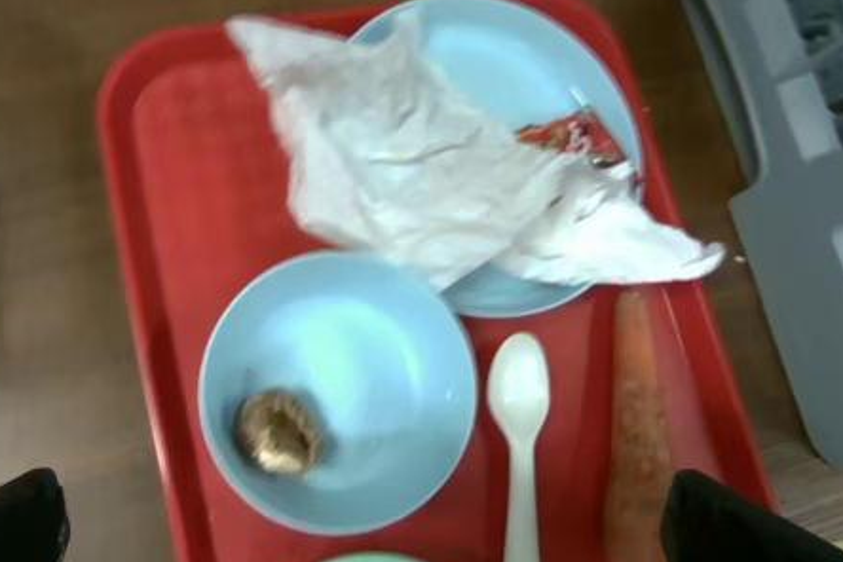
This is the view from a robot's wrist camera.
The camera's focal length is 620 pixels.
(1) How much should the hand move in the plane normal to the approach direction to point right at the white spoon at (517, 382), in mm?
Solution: The alignment correction needed for the white spoon at (517, 382) in the gripper frame is 76 mm to the right and 113 mm down.
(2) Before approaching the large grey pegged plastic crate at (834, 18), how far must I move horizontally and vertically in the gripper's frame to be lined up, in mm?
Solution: Shift 232 mm to the right and 57 mm up.
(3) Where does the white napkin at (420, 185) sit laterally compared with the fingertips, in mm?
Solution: It comes to 25 mm to the right.
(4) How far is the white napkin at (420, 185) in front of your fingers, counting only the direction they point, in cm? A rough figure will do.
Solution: 22 cm from the fingertips.
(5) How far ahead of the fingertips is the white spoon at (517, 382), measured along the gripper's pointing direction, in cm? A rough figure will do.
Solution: Approx. 19 cm.
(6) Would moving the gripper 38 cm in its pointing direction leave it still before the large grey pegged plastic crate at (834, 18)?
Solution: No
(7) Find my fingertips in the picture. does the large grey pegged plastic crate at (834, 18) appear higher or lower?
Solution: The large grey pegged plastic crate at (834, 18) is higher in the picture.
